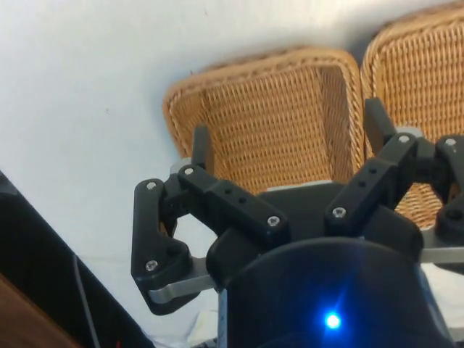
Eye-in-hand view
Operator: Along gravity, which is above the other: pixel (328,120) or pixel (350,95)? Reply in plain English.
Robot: Of pixel (328,120) and pixel (350,95), pixel (350,95) is higher.
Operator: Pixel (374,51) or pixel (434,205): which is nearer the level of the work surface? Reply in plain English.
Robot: The one that's lower is pixel (434,205).
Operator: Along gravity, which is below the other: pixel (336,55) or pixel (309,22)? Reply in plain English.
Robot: The one that's lower is pixel (309,22).
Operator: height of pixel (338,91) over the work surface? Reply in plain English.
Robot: Pixel (338,91) is 3.7 centimeters above the work surface.
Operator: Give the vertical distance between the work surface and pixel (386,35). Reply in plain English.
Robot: Relative to the work surface, the height of pixel (386,35) is 6.0 centimeters.
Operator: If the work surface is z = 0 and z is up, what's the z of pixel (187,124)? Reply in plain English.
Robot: Relative to the work surface, the height of pixel (187,124) is 4.4 centimeters.
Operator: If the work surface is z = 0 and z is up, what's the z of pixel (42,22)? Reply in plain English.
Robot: Pixel (42,22) is 0.0 centimeters above the work surface.
